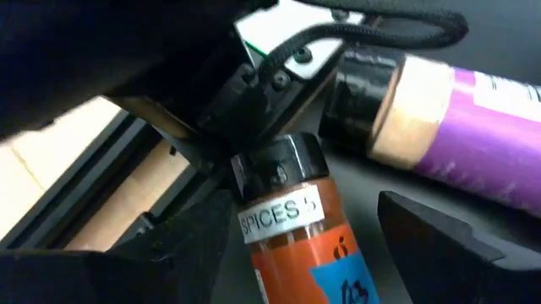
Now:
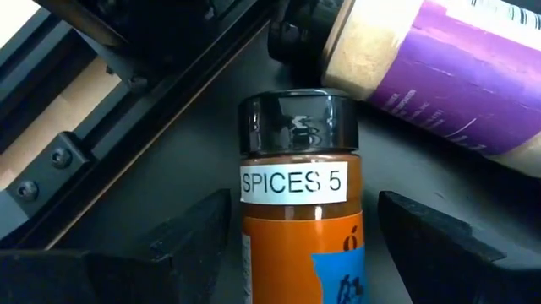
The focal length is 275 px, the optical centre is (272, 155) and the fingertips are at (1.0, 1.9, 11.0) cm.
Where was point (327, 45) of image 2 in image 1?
[373, 129]
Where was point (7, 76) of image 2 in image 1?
[94, 166]
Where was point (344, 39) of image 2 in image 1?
[387, 124]
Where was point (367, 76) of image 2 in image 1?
[410, 151]
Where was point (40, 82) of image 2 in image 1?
[118, 168]
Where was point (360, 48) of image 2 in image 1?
[402, 130]
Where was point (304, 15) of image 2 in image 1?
[351, 106]
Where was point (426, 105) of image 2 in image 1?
[467, 174]
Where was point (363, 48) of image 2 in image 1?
[405, 130]
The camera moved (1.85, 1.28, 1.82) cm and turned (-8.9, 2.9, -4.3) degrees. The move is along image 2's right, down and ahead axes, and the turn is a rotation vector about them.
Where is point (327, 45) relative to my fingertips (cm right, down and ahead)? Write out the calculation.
Match in image 1: (373, 129)
Lens distortion: small
Without the rotation = (373, 129) rotated by (8.9, -2.9, 4.3) degrees = (363, 93)
Shift in y = 93 − 45 = 48 px
Pixels from centre = 93 − 155 = -62 px
Depth = (focal length × move down − pixels from centre × move ahead) ÷ shift = (275 × 1.28 − (-62) × 1.82) ÷ 48 = (352 − (-112.84)) ÷ 48 = 464.84 ÷ 48 = 9.7 cm
Right of the camera = (x − centre x) × depth ÷ focal length = (327 − 272) × 9.7 ÷ 275 = 1.9 cm
Down from the camera = (y − centre y) × depth ÷ focal length = (45 − 155) × 9.7 ÷ 275 = -3.9 cm
From the fingertips = (right, down, depth) − fingertips = (1.9, -3.9, 9.7) − (1.0, 1.9, 11.0) = (0.9, -5.8, -1.3) cm
Is that point where the fingertips would close? no
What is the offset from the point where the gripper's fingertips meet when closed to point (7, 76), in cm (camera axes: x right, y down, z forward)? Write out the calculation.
Match in image 1: (94, 166)
Lens distortion: small
Without the rotation = (94, 166) rotated by (8.9, -2.9, 4.3) degrees = (73, 108)
Shift in x = 73 − 7 = 66 px
Pixels from centre = 73 − 272 = -199 px
Depth = (focal length × move right − pixels from centre × move ahead) ÷ shift = (275 × 1.85 − (-199) × 1.82) ÷ 66 = (508.75 − (-362.18)) ÷ 66 = 870.93 ÷ 66 = 13.2 cm
Right of the camera ≈ -12.9 cm
Down from the camera ≈ -3.8 cm
From the fingertips = (right, down, depth) − fingertips = (-12.9, -3.8, 13.2) − (1.0, 1.9, 11.0) = (-13.9, -5.7, 2.2) cm
Is that point where the fingertips would close? no
